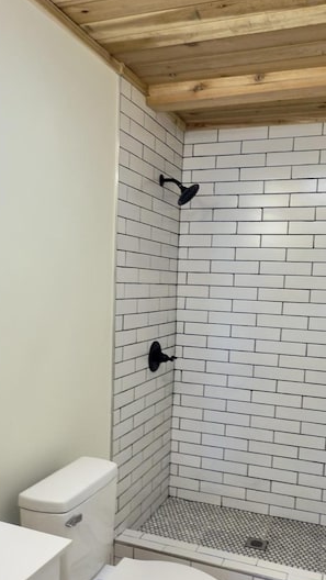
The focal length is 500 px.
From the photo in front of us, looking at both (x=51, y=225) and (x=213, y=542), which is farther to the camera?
(x=213, y=542)

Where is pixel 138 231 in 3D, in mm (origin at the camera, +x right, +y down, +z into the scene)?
(-114, -270, 2469)

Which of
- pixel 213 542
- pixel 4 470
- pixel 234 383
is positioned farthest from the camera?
pixel 234 383

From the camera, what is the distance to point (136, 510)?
252cm

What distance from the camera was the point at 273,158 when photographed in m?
2.76

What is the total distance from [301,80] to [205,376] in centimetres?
161

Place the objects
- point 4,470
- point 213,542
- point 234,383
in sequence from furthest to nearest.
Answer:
point 234,383
point 213,542
point 4,470

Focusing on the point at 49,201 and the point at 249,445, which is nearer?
the point at 49,201

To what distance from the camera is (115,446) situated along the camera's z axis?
226 cm

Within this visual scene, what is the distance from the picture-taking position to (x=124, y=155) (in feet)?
7.56

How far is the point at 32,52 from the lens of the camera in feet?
5.63

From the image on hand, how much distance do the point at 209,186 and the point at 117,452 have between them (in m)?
1.56

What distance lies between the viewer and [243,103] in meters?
2.45

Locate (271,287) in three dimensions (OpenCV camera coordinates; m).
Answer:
(0.61, 0.00, 2.78)

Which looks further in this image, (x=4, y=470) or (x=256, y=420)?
(x=256, y=420)

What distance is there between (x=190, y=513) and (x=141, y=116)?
2134mm

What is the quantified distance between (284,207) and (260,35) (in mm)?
996

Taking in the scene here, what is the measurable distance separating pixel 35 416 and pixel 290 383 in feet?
5.05

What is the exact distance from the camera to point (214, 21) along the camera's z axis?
1.88 meters

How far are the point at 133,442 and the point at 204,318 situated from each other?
859mm

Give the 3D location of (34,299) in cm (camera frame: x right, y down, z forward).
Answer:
(-44, 4, 173)

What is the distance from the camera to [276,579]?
2.09 metres

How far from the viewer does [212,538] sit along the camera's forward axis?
8.05 feet
